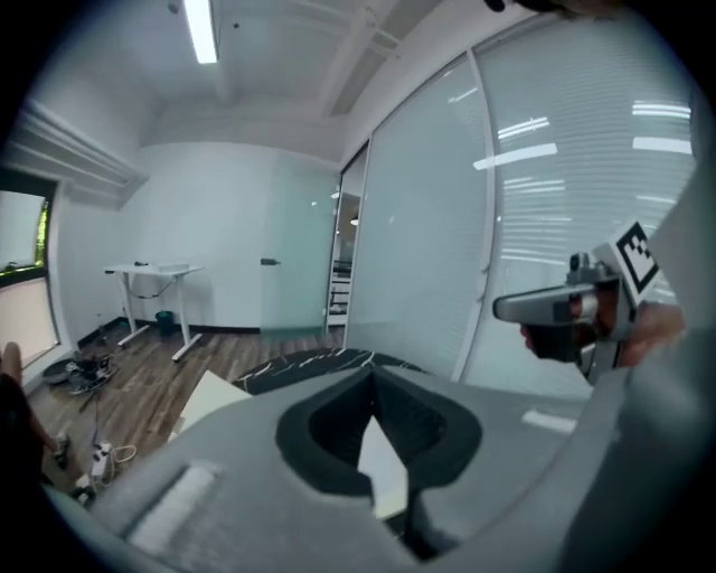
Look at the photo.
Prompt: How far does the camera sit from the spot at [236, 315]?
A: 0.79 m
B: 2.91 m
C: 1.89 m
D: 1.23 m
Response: C

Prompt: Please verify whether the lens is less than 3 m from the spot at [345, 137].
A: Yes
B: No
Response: A

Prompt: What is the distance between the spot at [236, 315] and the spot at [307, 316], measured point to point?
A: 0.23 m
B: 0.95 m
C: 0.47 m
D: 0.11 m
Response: B

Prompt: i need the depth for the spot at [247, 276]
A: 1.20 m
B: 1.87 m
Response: B

